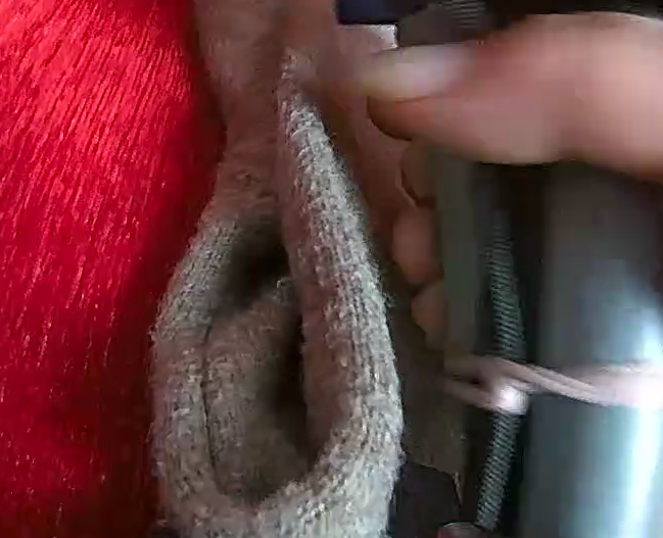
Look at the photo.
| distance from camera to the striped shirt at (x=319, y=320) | Striped shirt not visible. |
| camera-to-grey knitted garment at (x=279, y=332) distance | 3.8 inches. |
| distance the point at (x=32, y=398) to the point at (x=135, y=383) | 0.8 inches. |
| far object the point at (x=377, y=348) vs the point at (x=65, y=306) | The point at (x=65, y=306). |
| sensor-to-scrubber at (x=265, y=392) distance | Scrubber not visible. |
